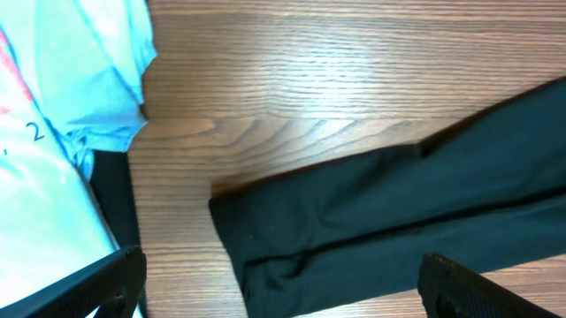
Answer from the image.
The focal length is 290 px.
Q: Compared with the black garment at column 329, row 230, is the black fabric at column 110, row 180 further right or left in the photo?
A: left
Q: relative to the black fabric at column 110, row 180, is the black garment at column 329, row 230 down or up in the photo
A: down
Q: Is 30 centimetres of forward travel too little to carry the fingertips to the point where they line up with the black fabric at column 110, row 180?
A: no
